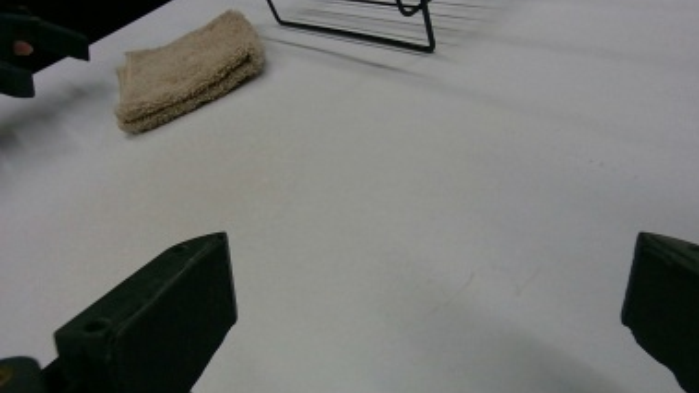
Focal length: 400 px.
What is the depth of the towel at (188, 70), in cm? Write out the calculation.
True size ≈ 12.6 cm
Edges: (118, 100), (260, 40)
Size in the image = √((260 − 118)² + (100 − 40)²) = 154 px
Depth = focal length × true size / size in the image = 400 × 12.6 / 154 = 32.7 cm
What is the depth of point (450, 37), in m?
0.289
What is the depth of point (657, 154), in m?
0.175
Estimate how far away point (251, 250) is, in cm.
20.0
